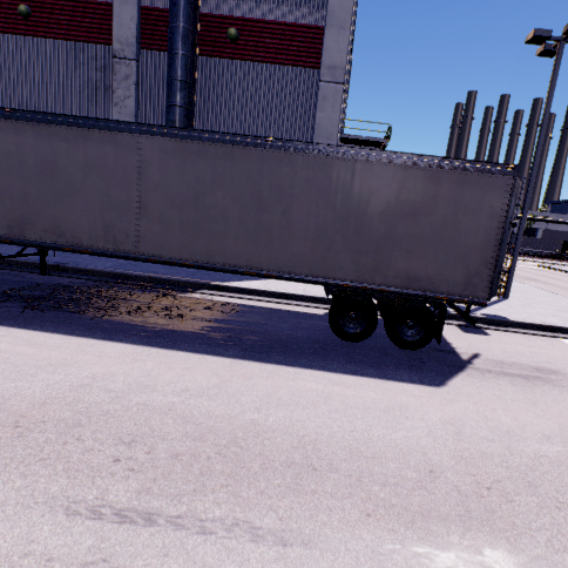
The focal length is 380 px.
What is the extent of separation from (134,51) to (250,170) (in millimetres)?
11069

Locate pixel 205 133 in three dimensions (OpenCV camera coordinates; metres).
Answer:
(-1.55, -3.07, 7.98)

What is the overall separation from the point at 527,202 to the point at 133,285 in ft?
48.2

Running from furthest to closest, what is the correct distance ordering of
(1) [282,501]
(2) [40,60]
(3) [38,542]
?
(2) [40,60], (1) [282,501], (3) [38,542]

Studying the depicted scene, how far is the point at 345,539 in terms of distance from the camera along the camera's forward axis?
9.72ft

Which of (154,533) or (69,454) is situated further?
(69,454)

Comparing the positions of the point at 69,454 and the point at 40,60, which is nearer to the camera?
the point at 69,454

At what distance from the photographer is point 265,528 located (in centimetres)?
304

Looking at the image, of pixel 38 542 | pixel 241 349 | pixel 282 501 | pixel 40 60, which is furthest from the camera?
pixel 40 60

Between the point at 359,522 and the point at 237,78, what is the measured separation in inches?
623

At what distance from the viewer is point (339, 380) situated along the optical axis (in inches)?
238

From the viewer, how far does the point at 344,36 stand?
46.4 feet

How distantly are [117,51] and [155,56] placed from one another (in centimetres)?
138

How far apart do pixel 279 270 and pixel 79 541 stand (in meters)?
5.87

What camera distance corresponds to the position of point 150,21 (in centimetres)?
1526

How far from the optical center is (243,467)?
3.78 meters

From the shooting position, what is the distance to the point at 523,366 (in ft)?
24.5

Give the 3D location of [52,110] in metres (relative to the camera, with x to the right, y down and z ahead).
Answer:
(-9.19, -6.92, 16.34)

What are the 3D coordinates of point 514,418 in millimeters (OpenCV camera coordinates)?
(3422, 1992, 5184)

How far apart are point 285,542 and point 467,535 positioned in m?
1.58

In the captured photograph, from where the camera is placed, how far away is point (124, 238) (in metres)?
8.60

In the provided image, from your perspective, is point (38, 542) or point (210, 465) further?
point (210, 465)

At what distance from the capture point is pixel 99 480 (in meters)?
3.50
